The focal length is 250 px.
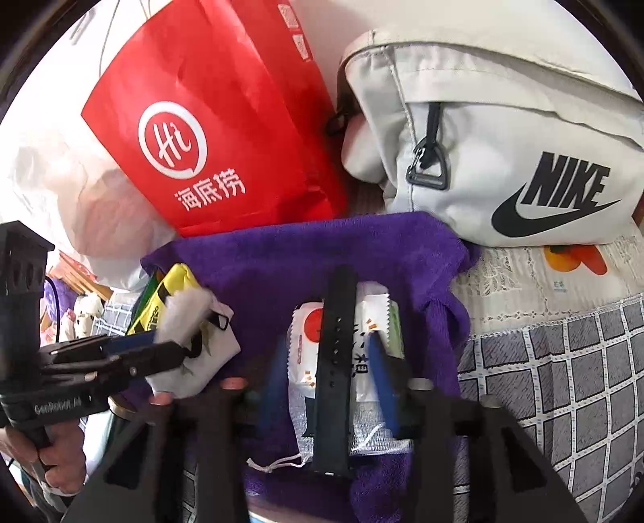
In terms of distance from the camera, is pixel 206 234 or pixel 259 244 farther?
pixel 206 234

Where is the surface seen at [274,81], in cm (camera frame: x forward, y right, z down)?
(12.9, -3.6, -13.1)

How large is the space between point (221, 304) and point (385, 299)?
0.149m

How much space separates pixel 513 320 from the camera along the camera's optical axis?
5.52 inches

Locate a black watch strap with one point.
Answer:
(336, 362)

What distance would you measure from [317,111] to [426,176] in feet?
0.374

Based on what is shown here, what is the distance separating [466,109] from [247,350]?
9.64 inches

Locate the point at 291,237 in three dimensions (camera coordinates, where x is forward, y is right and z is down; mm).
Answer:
(225, -33, -33)

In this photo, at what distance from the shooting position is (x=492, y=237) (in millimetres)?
166

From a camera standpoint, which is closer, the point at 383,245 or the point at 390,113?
the point at 390,113

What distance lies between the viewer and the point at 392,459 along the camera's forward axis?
0.328 ft

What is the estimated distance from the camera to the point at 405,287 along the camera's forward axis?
16.6cm

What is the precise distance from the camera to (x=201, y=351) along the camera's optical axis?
0.585 ft

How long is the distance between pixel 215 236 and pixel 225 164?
0.100 m

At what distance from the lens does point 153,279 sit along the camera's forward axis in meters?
0.267

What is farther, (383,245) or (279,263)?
(279,263)

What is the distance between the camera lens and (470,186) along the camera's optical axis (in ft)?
0.471

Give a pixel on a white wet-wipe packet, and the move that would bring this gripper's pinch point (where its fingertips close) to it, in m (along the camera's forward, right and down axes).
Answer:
(310, 342), offset (0.015, -0.011, 0.005)

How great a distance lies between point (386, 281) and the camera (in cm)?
18.3
